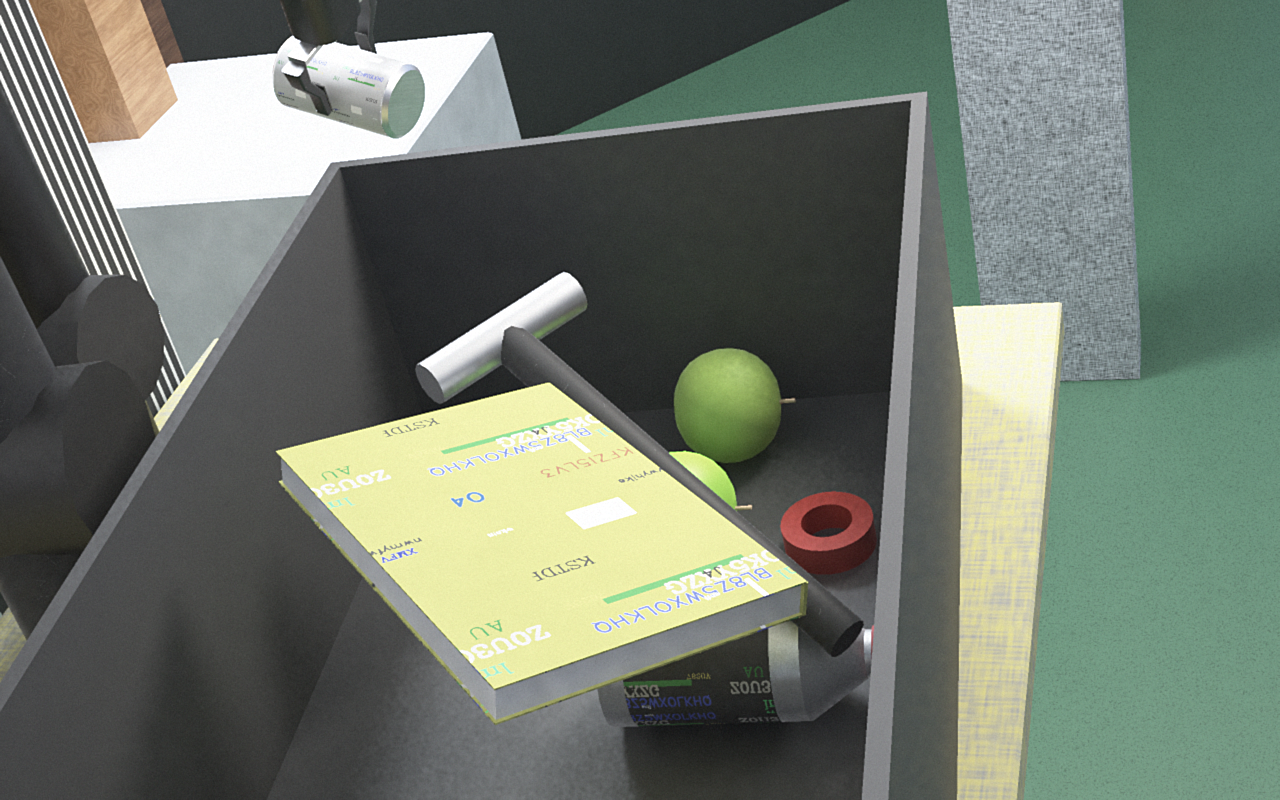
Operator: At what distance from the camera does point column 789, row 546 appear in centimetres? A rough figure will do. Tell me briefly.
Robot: Roughly 106 cm.
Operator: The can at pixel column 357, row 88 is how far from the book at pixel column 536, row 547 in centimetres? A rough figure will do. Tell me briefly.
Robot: I get 75 cm.
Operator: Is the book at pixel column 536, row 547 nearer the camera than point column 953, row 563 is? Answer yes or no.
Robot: Yes
